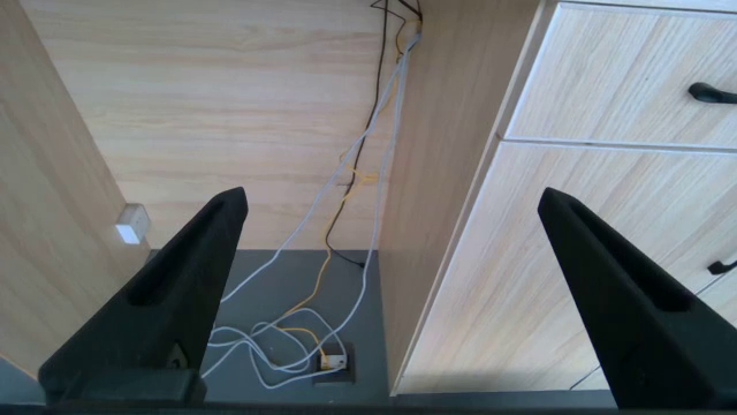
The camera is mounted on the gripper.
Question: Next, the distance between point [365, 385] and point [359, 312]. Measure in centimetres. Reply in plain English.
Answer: Point [365, 385] and point [359, 312] are 19.7cm apart.

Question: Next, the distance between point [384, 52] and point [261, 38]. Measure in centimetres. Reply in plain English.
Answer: Point [384, 52] and point [261, 38] are 24.8cm apart.

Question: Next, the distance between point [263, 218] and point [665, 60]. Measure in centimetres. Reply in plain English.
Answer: Point [263, 218] and point [665, 60] are 100.2cm apart.

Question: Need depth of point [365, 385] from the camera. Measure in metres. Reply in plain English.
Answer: Measured from the camera, point [365, 385] is 1.026m away.

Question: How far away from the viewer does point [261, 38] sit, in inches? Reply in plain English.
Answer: In camera coordinates, point [261, 38] has a depth of 30.8in.

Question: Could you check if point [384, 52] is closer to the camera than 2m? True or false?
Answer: true

